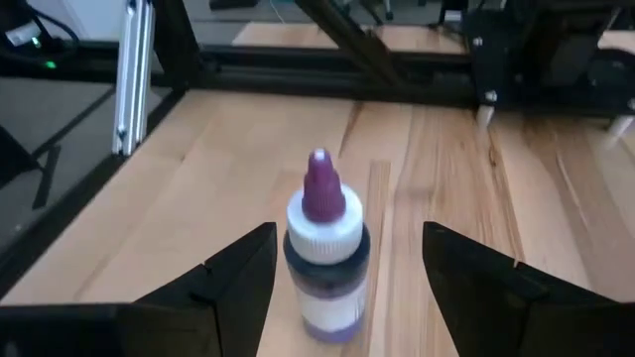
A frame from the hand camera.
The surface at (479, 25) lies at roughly 365 millimetres from the camera.
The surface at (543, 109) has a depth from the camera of 266 millimetres.
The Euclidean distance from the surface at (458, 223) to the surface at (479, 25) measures 268 millimetres.
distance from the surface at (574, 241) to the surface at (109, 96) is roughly 456 millimetres
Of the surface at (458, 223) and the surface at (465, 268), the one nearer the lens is the surface at (465, 268).
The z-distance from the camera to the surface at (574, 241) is 203 millimetres.
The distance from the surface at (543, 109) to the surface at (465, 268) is 252 millimetres.
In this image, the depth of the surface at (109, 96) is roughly 365 millimetres.
